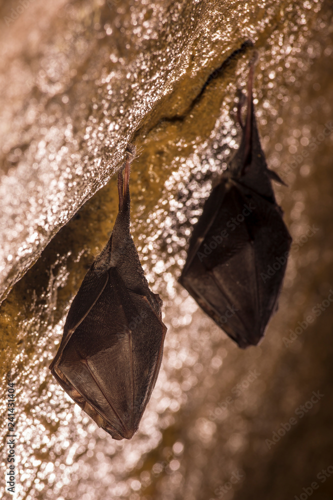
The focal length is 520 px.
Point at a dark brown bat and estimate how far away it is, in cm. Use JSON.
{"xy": [239, 243], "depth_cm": 13.4}
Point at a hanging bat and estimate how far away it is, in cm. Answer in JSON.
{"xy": [113, 332], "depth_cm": 11.5}
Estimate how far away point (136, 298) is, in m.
0.117
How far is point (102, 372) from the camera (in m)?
0.115
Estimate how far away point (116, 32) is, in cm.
9.1
